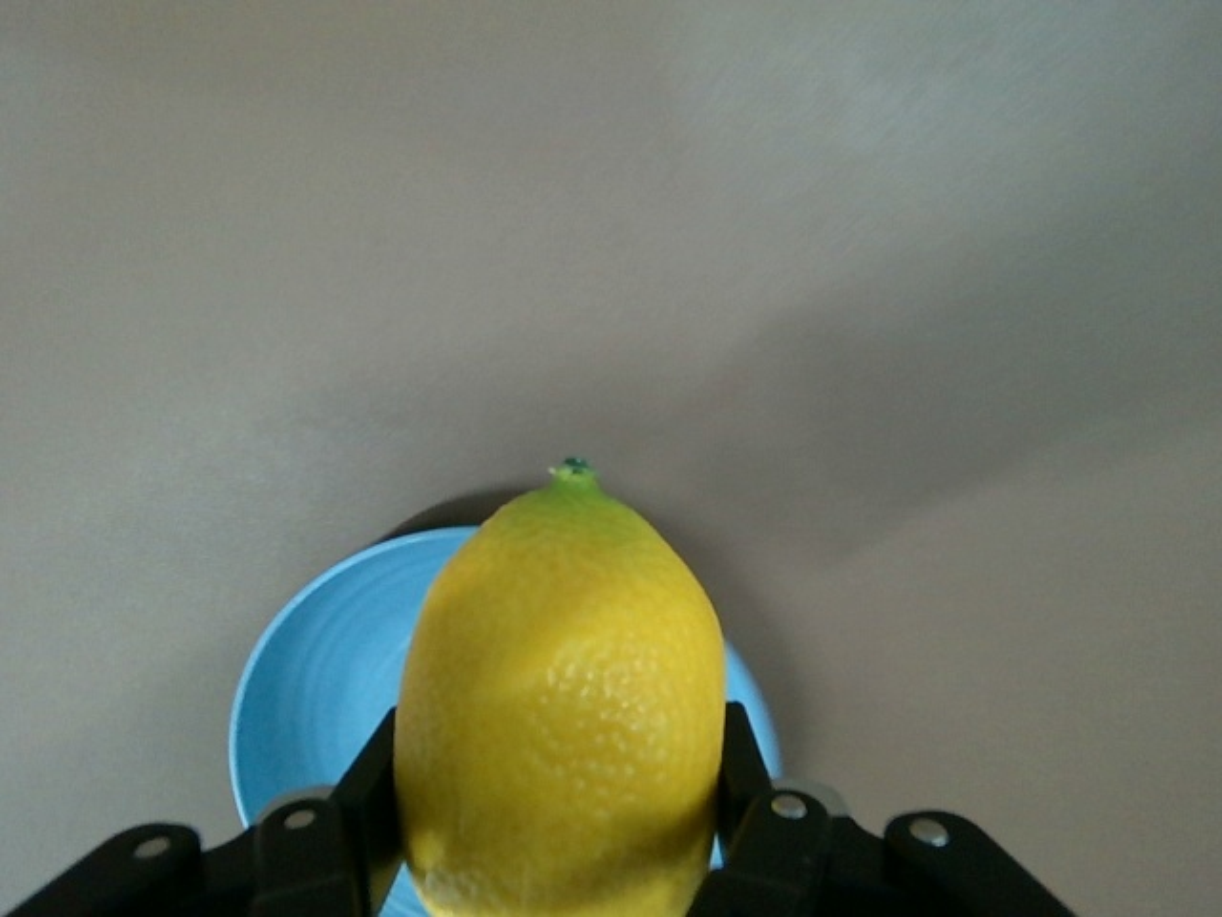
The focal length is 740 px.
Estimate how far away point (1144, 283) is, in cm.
23.4
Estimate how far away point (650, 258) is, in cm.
24.2
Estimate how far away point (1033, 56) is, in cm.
22.0
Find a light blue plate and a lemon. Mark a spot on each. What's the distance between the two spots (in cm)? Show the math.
Light blue plate: at (319, 679), depth ≈ 27.4 cm
Lemon: at (558, 721), depth ≈ 11.0 cm
Offset across the image ≈ 11.0 cm
Depth offset = 27.4 - 11.0 = 16.4 cm
Straight-line distance = √(offset across the image² + depth offset²) = √(11.0² + 16.4²) = 19.7 cm
